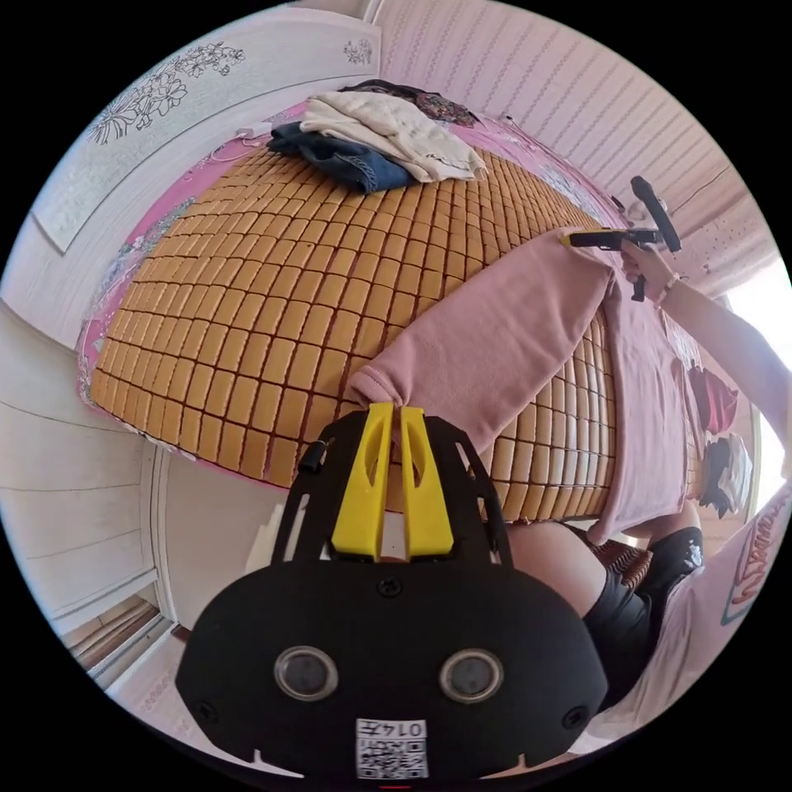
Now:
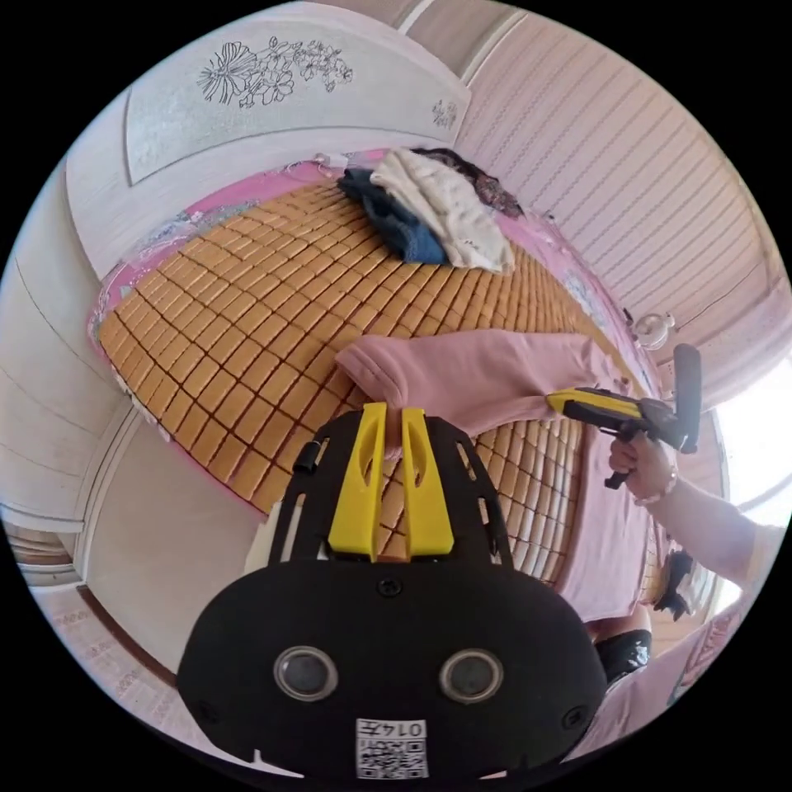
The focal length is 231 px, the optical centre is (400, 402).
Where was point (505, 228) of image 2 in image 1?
[463, 136]
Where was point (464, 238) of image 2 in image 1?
[424, 152]
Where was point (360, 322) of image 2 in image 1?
[340, 268]
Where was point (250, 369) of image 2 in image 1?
[244, 357]
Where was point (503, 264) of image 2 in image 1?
[474, 169]
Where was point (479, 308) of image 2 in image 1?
[463, 219]
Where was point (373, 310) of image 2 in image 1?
[350, 252]
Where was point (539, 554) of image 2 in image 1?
[590, 461]
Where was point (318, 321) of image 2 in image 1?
[296, 283]
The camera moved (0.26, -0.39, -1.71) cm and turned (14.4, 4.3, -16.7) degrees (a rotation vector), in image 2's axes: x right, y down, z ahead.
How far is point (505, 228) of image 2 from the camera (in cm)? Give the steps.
In image 1: (463, 136)
Lens distortion: too large to triangulate
Estimated depth ≈ 59.2 cm
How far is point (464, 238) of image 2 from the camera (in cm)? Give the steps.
In image 1: (424, 152)
Lens distortion: too large to triangulate
Estimated depth ≈ 30.7 cm
